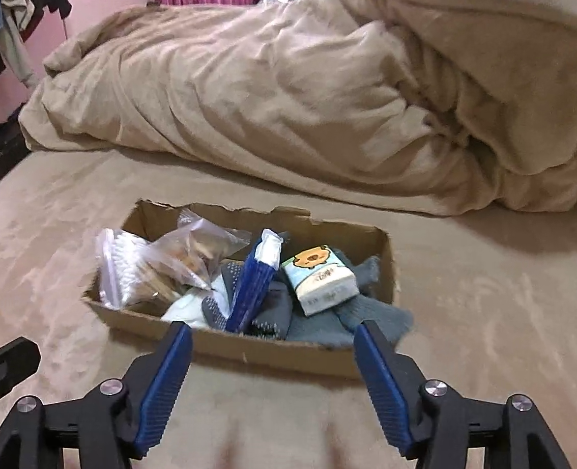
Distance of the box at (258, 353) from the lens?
~8.7 inches
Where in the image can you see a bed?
(507, 317)
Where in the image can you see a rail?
rail not found
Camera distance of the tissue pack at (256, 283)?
~8.4 inches
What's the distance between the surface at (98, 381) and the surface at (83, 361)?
~1.2 inches
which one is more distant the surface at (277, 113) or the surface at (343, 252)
the surface at (277, 113)
